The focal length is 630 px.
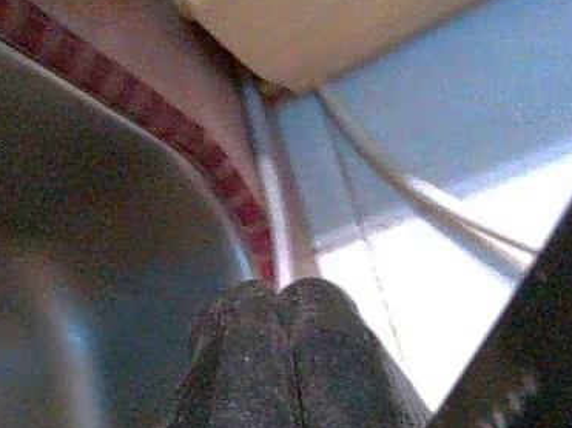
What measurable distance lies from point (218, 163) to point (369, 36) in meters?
0.14

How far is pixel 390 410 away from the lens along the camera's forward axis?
0.06m

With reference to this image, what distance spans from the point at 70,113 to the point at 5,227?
0.09 metres

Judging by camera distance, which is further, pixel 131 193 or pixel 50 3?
pixel 131 193

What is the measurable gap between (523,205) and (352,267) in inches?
4.20

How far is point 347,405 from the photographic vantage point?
6.1 centimetres

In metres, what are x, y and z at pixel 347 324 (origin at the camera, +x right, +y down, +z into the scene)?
(0.007, 0.013, 0.074)

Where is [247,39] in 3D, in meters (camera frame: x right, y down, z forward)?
(-0.023, -0.099, 0.362)

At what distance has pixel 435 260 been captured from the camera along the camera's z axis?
1.286 feet

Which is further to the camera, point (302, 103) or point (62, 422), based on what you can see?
point (302, 103)

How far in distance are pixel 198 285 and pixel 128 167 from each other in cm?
7.6

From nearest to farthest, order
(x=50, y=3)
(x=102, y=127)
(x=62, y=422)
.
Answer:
1. (x=50, y=3)
2. (x=102, y=127)
3. (x=62, y=422)

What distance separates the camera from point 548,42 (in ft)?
1.34

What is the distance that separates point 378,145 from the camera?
426mm

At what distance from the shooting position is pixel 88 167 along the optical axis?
1.017 ft

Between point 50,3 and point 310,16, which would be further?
point 310,16

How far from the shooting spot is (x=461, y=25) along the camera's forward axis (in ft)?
1.41

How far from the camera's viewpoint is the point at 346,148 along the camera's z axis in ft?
1.42

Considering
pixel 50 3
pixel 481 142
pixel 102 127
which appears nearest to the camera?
pixel 50 3

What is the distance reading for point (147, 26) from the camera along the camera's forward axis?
33.0 centimetres

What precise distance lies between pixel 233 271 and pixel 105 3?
15.1 centimetres

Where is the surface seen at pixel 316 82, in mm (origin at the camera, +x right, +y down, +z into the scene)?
(20, -90, 444)

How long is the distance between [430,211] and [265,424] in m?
0.35
